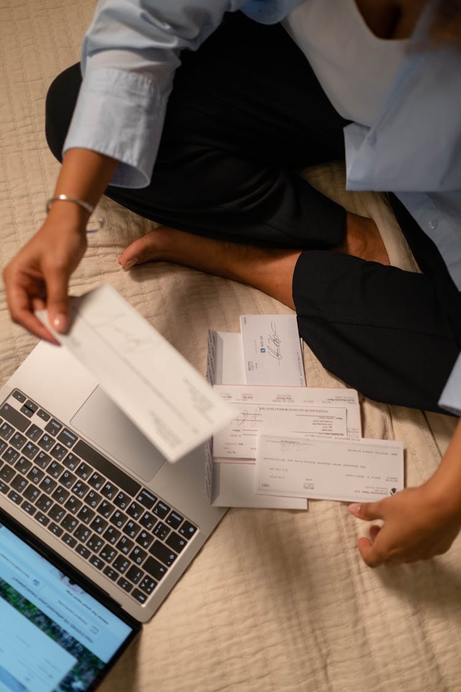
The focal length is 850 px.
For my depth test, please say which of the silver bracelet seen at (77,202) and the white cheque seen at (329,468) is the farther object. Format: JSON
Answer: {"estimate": "white cheque"}
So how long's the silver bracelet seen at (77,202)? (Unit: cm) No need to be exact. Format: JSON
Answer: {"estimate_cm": 6}
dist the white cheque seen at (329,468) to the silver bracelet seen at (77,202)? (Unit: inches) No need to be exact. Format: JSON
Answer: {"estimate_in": 16}
